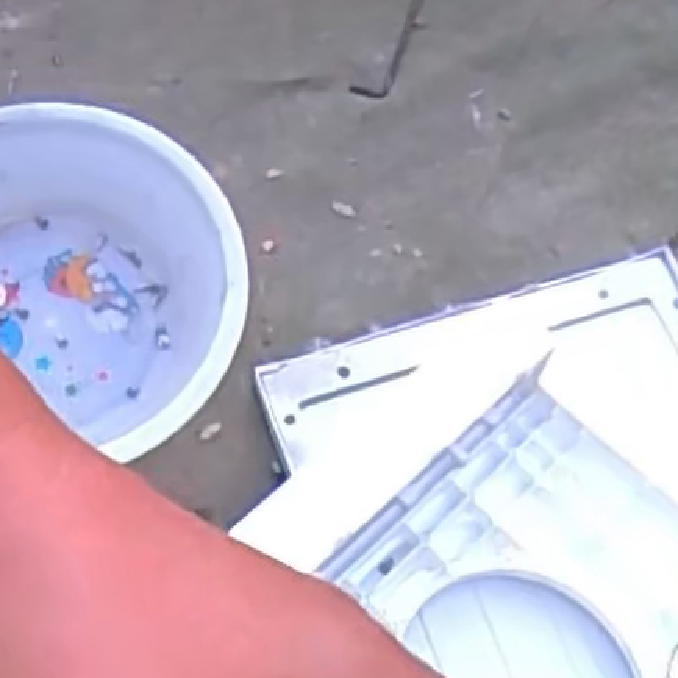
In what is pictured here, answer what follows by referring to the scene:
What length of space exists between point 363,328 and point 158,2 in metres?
0.318

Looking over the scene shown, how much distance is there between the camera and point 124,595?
20.2 centimetres

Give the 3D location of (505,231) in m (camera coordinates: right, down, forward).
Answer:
(0.118, -0.077, 0.845)

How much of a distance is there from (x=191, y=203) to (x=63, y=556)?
583 millimetres

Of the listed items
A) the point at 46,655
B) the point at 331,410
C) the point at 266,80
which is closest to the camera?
the point at 46,655

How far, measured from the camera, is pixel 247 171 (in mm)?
854

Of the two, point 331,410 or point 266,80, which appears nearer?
point 331,410

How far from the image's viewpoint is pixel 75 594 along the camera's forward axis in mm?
200

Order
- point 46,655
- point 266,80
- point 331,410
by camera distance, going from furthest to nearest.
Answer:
1. point 266,80
2. point 331,410
3. point 46,655

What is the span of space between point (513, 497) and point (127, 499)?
0.536m

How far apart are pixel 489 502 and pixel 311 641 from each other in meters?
0.525

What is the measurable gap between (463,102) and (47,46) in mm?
322

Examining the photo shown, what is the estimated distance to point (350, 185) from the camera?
2.796 ft

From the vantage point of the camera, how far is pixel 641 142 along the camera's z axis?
0.865 m

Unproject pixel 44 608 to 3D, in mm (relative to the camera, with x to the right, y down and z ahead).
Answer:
(-49, 44, 198)

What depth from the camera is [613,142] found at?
862 mm

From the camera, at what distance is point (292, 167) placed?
85.5 cm

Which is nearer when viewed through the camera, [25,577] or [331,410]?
[25,577]

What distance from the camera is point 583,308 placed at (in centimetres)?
79.0

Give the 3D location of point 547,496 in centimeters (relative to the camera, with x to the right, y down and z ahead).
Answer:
(12.4, 9.2, 73.4)

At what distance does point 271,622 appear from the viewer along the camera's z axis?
8.37 inches

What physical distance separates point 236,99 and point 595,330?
0.307m
